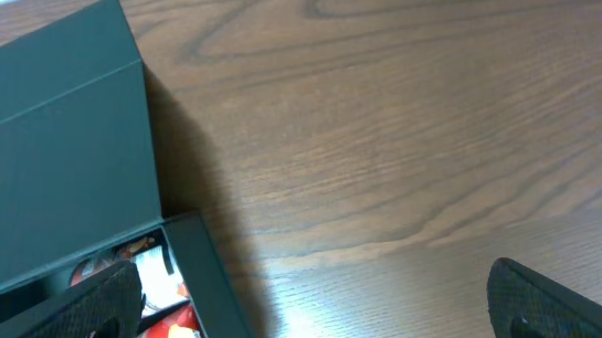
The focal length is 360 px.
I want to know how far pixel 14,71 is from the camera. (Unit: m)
Close to 0.383 m.
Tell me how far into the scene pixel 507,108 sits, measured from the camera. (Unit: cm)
Its depth is about 34.3 cm.
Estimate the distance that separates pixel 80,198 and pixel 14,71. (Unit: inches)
Just about 7.3 in.
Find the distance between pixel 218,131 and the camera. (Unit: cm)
Pixel 218,131 sits about 36.6 cm away.
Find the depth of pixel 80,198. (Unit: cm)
It's roughly 31.5 cm from the lens.
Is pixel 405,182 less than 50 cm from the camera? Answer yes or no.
Yes
